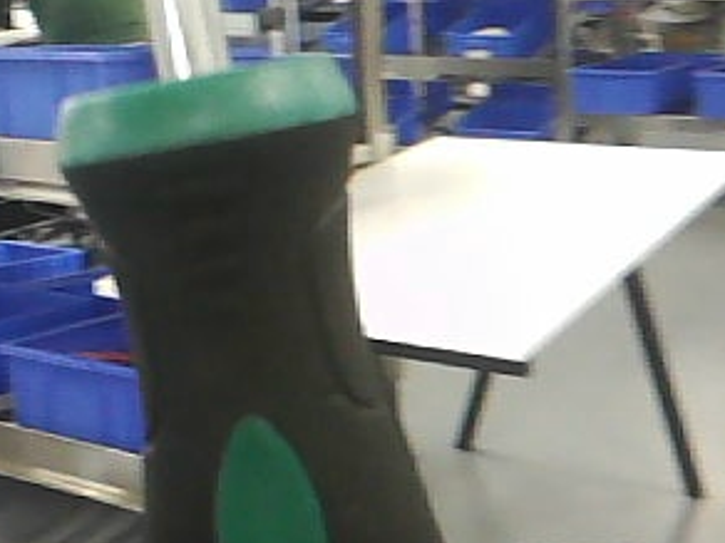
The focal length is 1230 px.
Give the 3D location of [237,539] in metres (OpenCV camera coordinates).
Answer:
(-0.010, 0.022, 0.098)

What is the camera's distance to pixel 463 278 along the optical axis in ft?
5.578

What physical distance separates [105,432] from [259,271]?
2.004 m

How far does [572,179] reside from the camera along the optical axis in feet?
7.279

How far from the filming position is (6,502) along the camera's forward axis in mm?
2611

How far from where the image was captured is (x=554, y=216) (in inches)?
78.27

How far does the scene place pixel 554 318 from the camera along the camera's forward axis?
1526 millimetres

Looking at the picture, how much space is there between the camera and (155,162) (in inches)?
3.90

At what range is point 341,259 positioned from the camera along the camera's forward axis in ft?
0.357

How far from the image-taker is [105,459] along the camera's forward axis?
2027 mm

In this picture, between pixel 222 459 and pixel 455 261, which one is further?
pixel 455 261

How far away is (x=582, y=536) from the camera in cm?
233.7

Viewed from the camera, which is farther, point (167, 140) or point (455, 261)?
point (455, 261)

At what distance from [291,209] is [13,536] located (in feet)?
8.105

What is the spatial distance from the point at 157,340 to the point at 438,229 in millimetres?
1843

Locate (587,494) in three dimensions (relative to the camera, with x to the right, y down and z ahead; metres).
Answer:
(0.458, 0.458, 2.519)

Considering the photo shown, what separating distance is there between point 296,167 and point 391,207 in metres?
1.984

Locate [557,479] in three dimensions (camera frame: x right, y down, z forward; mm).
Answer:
(408, 439, 2585)

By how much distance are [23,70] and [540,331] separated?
0.943m
